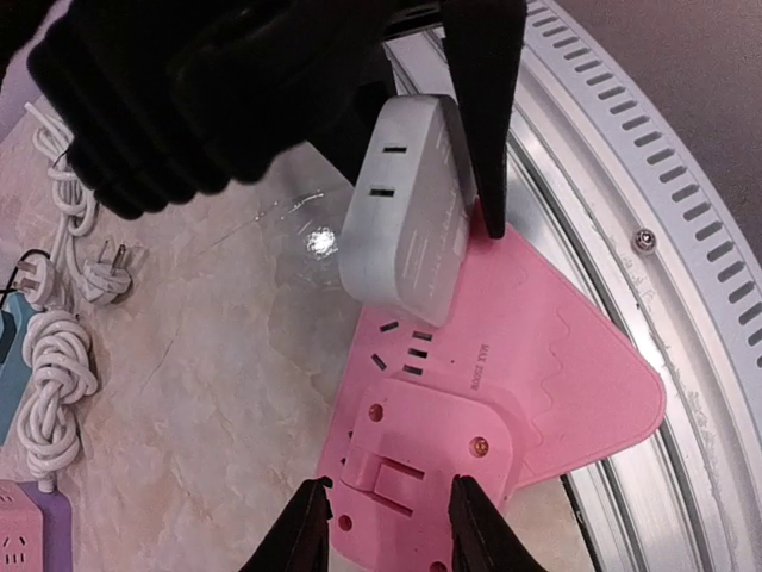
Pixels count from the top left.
you're the gripper. is the white plug near (403, 238) less than 2.9cm from your fingertips?
No
gripper has to go left to reach the pink triangular socket block near (512, 396)?
No
How deep is the pink triangular socket block near (512, 396) relative to the fingertips, in the gripper's pointing direction (centimetres)?
3.6
